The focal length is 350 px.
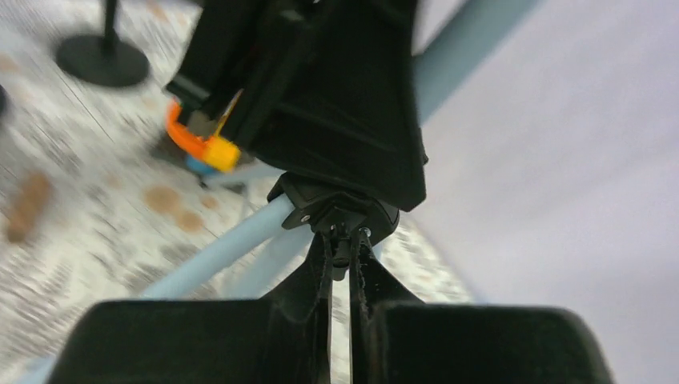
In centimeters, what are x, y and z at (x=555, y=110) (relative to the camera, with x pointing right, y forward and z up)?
(28.3, 45.8, 11.4)

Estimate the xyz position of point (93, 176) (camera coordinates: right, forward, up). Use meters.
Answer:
(-0.270, 0.372, 0.021)

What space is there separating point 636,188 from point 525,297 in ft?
0.756

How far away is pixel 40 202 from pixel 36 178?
24 mm

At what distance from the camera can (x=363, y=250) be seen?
4.56 inches

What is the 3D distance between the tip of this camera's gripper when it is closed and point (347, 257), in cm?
4.1

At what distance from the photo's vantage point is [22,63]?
0.407 metres

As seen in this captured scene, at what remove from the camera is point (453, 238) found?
1.993 feet

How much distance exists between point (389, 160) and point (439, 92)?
2.9 centimetres

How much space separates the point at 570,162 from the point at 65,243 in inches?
23.41

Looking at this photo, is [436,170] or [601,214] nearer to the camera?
[601,214]

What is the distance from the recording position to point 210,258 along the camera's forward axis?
0.152 m

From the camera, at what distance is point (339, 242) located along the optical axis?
0.416 ft

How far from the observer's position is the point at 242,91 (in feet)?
0.332

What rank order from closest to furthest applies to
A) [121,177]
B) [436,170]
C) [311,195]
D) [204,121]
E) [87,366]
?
[87,366] → [204,121] → [311,195] → [121,177] → [436,170]

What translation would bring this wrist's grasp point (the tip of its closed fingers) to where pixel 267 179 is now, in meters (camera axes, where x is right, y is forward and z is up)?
(-0.108, 0.357, 0.042)

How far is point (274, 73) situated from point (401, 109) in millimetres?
43

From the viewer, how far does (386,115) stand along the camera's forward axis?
4.53 inches

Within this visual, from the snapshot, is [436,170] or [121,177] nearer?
[121,177]

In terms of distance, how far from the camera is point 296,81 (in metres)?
0.101

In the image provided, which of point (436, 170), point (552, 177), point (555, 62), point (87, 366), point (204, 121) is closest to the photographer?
point (87, 366)

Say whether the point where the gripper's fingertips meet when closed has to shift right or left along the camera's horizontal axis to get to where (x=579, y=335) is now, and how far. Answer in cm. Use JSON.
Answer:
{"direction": "right", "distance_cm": 2.3}

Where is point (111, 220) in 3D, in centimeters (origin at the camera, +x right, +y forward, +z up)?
(-23.9, 35.6, -2.5)

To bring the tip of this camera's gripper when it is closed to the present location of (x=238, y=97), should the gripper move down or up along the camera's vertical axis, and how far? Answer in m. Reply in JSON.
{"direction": "up", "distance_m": 0.048}

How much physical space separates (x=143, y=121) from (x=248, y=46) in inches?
16.88

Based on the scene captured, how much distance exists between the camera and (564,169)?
0.474m

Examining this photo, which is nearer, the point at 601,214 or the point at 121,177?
the point at 121,177
